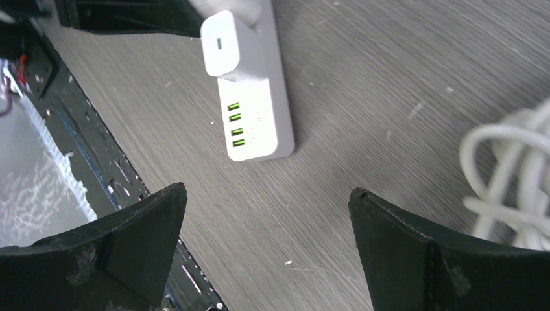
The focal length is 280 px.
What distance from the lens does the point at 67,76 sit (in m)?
0.412

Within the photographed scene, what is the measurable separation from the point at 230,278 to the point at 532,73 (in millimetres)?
300

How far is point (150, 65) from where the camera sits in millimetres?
332

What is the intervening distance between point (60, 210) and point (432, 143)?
0.514 meters

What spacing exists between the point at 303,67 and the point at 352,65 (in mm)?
43

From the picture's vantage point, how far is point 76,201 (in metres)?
0.415

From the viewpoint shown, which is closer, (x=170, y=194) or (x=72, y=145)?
(x=170, y=194)

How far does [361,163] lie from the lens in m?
0.227

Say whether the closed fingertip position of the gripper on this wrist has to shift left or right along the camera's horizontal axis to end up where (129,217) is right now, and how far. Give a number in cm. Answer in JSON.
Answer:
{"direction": "left", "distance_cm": 4.8}

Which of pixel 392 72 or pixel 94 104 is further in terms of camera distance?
pixel 94 104

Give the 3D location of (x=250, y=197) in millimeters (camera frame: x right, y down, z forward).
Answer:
(-21, 38, 278)

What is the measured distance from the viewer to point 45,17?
43.2 centimetres

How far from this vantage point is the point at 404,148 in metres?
0.212

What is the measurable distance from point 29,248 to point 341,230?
0.211m

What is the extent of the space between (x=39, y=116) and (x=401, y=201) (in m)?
0.539

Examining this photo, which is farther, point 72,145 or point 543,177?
point 72,145

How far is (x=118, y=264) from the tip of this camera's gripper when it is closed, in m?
0.078

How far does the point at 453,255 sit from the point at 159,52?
1.132 ft

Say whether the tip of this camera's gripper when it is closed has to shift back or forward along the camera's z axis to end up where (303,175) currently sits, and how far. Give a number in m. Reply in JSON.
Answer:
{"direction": "forward", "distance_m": 0.101}

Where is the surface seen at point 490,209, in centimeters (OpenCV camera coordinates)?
(11.7, 2.7, 14.9)

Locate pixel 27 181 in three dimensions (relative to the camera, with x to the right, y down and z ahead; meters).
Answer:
(-0.423, 0.038, 0.481)

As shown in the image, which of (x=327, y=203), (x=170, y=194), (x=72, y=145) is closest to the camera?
(x=170, y=194)

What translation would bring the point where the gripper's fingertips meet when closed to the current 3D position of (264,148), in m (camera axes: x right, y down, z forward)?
(-0.002, -0.027, 0.072)

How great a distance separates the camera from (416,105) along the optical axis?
0.677 feet

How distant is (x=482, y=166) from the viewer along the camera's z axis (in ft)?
0.623

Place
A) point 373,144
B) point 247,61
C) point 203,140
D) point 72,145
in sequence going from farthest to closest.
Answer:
point 72,145 → point 203,140 → point 373,144 → point 247,61

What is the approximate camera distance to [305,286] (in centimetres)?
25.6
